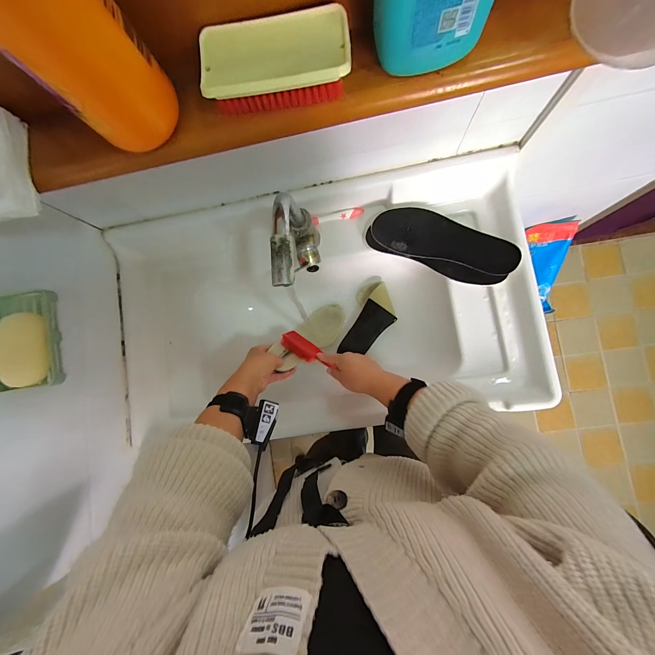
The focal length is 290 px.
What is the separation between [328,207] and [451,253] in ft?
0.884

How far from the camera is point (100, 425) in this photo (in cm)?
54.3

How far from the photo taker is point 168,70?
0.279 meters

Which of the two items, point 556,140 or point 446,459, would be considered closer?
point 446,459

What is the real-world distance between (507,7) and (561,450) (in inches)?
63.71

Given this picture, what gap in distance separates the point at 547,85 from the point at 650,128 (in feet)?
1.770

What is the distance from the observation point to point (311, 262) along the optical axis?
0.579 meters

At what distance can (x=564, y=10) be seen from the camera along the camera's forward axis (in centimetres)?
26.2

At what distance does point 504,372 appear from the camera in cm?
57.2

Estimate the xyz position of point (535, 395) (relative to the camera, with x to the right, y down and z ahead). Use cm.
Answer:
(37.6, 12.3, 53.3)

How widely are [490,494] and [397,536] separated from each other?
11.4cm

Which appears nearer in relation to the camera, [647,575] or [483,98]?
[647,575]

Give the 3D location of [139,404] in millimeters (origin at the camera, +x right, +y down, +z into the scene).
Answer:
(-404, 166, 633)

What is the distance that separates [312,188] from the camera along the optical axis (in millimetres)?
582

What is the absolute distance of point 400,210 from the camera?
0.601 meters

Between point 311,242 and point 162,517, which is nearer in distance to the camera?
point 162,517

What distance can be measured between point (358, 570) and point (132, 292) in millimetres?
672

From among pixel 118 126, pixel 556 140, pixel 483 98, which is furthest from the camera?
pixel 556 140

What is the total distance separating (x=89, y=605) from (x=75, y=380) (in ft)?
1.391

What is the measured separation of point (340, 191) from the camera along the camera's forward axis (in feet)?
1.932

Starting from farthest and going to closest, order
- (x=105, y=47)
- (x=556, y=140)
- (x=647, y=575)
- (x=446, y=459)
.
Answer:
(x=556, y=140) → (x=446, y=459) → (x=105, y=47) → (x=647, y=575)

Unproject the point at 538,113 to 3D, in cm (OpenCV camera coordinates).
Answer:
(33.6, -34.1, 46.9)

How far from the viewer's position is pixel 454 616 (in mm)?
185
